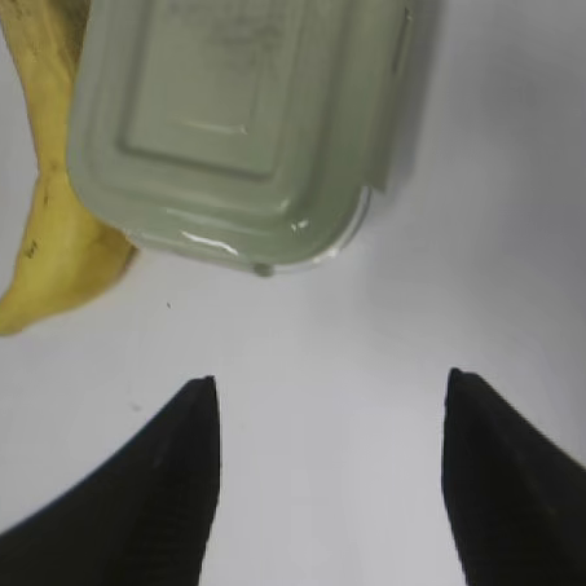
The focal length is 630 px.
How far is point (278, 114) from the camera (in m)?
0.190
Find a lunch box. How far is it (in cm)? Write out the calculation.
Position in the image: (243, 117)
Edge pixels: (69, 137), (393, 137)
Size in pixels = 393 - 69 = 324 px
Physical size ~ 10.6 cm
Distance from the camera = focal length * physical size / size in pixels = 630 * 10.6 / 324 = 20.6 cm
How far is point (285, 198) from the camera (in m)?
0.188
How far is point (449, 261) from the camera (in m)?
0.231
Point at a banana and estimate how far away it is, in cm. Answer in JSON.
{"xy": [49, 220], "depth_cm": 23.7}
